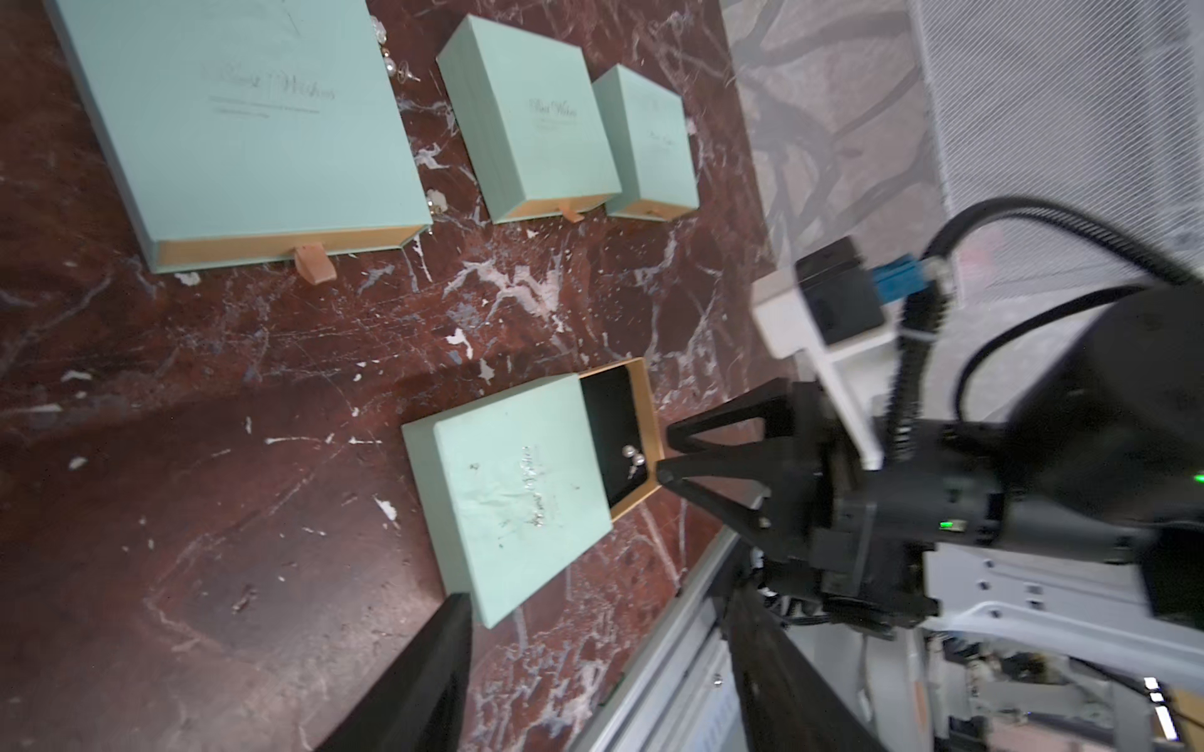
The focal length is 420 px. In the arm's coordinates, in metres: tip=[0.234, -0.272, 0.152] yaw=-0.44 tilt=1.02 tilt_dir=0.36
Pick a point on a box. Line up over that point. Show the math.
Box: pixel (516, 76)
Where the gripper would land: (363, 540)
Gap right in the picture ≈ 0.043 m
Gap up in the picture ≈ 0.229 m
Picture right, in the arm's axes = (cos(yaw), sin(yaw)) = (cos(-0.44), sin(-0.44)) = (0.905, -0.426)
Picture up, in the arm's axes = (-sin(yaw), cos(yaw)) = (0.426, 0.905)
Move = gap right × picture right + gap up × picture up = 0.043 × (0.905, -0.426) + 0.229 × (0.426, 0.905) = (0.136, 0.189) m
Target = tip + move = (0.234, -0.272) + (0.136, 0.189) = (0.370, -0.083) m
Distance to move = √(0.136² + 0.189²) = 0.233 m
Lined up before the move (within 0.02 m)? 0.233 ≥ 0.02, so no
